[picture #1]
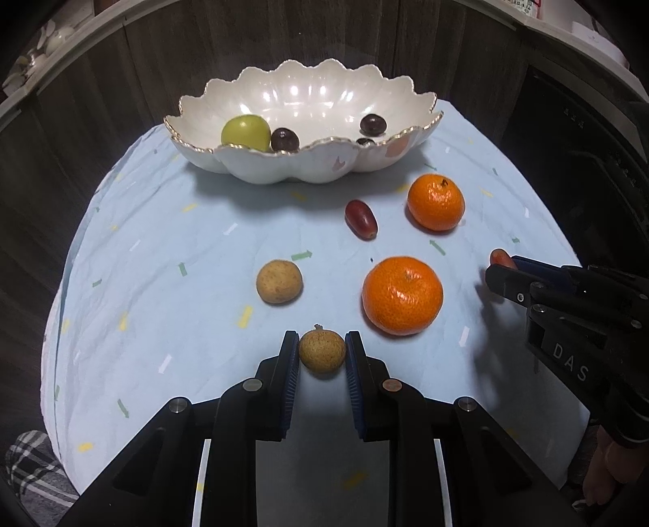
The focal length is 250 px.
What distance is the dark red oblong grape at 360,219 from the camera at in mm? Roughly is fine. 173 mm
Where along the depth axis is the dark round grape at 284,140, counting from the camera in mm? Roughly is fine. 211 mm
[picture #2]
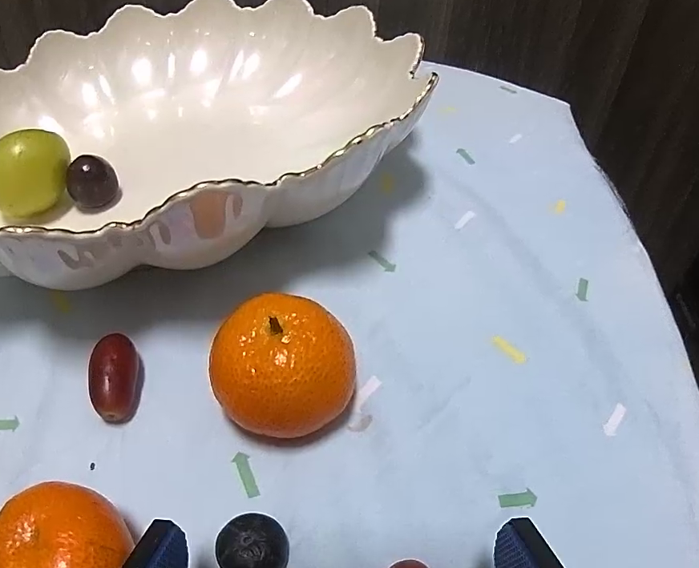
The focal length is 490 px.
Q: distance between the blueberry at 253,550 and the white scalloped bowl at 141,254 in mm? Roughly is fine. 102 mm
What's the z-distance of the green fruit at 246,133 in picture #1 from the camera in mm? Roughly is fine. 189 mm
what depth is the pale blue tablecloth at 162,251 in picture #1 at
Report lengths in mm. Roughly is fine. 172 mm
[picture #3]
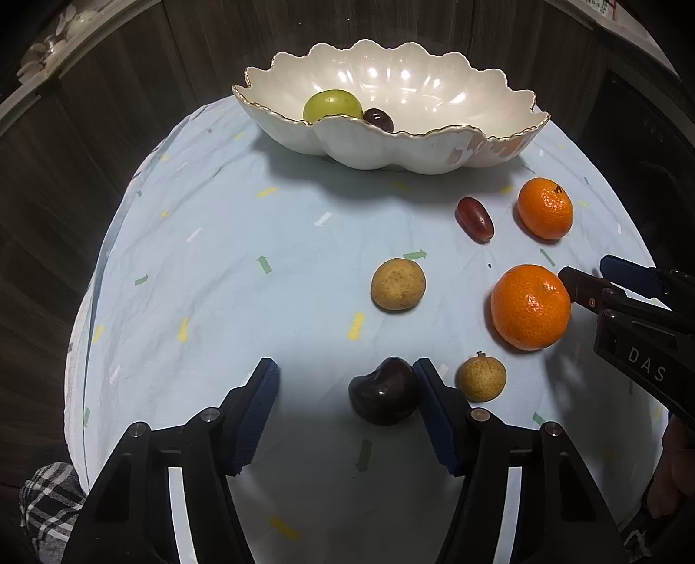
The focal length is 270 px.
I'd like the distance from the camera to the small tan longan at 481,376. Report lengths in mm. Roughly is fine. 102 mm
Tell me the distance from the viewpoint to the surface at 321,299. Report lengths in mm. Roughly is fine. 141 mm
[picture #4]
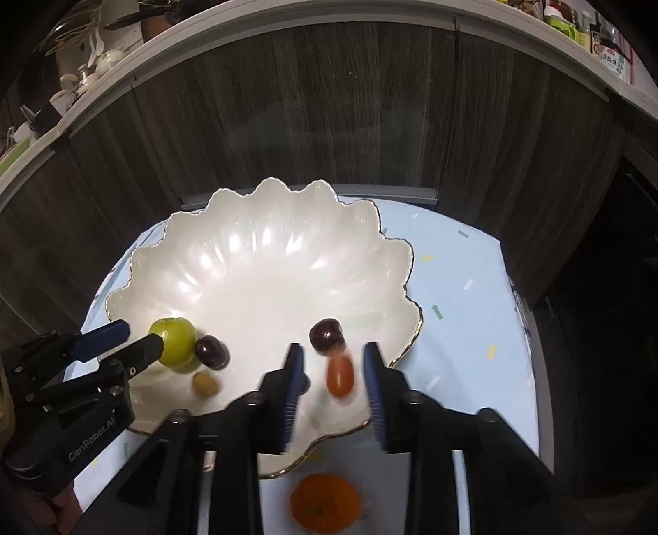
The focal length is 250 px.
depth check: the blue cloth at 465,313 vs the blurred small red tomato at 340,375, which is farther the blue cloth
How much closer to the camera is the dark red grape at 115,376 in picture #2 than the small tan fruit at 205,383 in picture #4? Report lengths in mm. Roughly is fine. 23 mm
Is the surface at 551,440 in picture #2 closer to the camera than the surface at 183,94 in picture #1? yes
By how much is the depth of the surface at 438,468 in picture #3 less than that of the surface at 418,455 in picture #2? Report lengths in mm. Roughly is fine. 54 mm
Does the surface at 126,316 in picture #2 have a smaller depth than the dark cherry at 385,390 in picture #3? no
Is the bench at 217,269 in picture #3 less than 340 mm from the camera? yes
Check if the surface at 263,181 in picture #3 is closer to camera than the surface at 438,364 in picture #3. no
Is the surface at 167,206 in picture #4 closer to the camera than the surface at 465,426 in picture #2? no
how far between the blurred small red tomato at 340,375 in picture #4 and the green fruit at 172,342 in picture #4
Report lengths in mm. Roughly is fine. 139 mm
